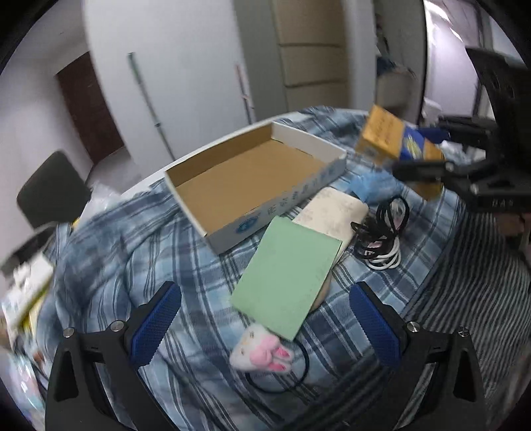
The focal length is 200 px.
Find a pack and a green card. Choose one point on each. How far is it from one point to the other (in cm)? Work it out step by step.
Pack: pixel (394, 140), depth ≈ 13.3 cm
Green card: pixel (288, 275), depth ≈ 17.1 cm
Gap in the image plane ≈ 14.2 cm
Depth gap = 17.1 - 13.3 = 3.8 cm
Distance = sqrt(gap in the image plane^2 + depth gap^2) = sqrt(14.2^2 + 3.8^2) = 14.7 cm
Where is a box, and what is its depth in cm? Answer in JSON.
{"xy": [256, 172], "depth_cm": 33.3}
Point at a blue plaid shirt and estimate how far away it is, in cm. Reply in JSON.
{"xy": [132, 238], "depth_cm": 24.6}
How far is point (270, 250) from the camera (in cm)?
18.5
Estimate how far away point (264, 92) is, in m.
1.14
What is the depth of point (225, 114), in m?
1.29
